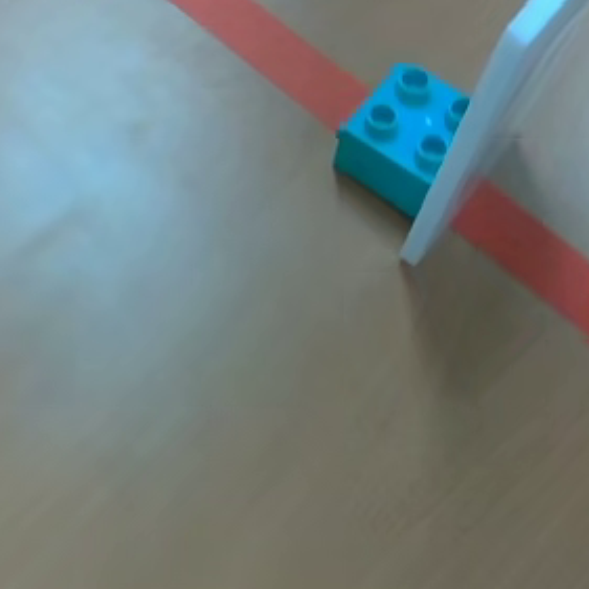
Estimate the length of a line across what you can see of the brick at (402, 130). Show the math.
Real size: about 3.5 cm
Endpoints: (367, 189), (435, 76)
Apparent size = sqrt((435 - 367)^2 + (189 - 76)^2) = 132 px
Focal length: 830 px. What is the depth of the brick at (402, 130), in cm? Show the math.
Depth = focal length * real size / apparent size = 830 * 3.5 / 132 = 22.0 cm
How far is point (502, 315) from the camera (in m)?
0.22
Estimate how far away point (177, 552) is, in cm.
19.3
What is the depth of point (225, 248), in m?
0.22
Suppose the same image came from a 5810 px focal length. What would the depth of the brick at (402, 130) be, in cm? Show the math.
Depth = focal length * real size / apparent size = 5810 * 3.5 / 132 = 154.1 cm
